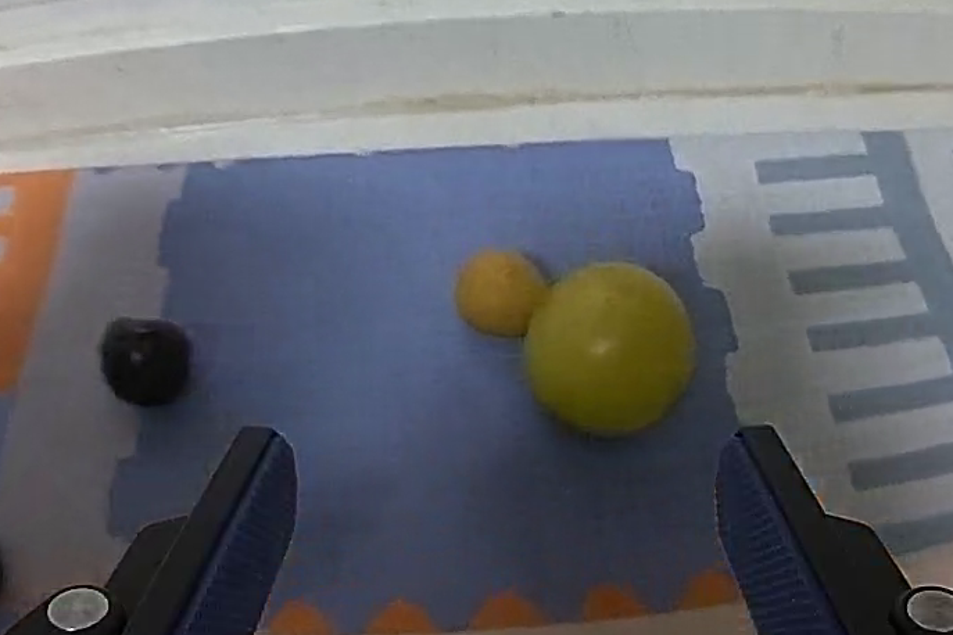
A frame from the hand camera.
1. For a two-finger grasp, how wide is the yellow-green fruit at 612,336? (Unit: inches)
1.8
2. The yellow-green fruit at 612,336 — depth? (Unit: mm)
226
